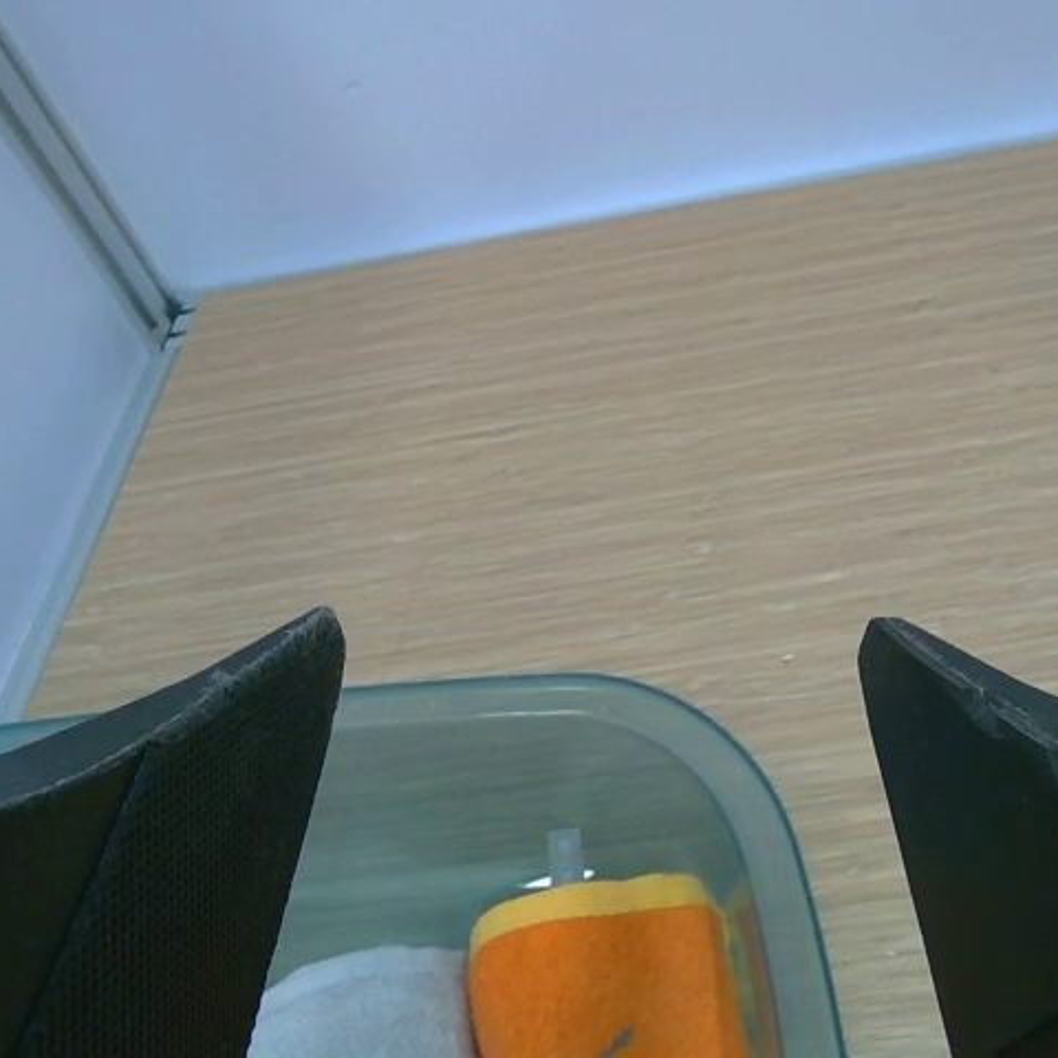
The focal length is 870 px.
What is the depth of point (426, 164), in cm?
61.1
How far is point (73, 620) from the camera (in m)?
0.45
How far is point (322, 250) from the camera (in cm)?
65.0
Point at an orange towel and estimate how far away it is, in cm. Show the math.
Position in the image: (587, 968)
Opposite edges: (470, 966), (730, 966)
Apparent size = 730 - 470 = 260 px
Actual size: about 7.6 cm
Distance = focal length * actual size / apparent size = 870 * 7.6 / 260 = 25.4 cm
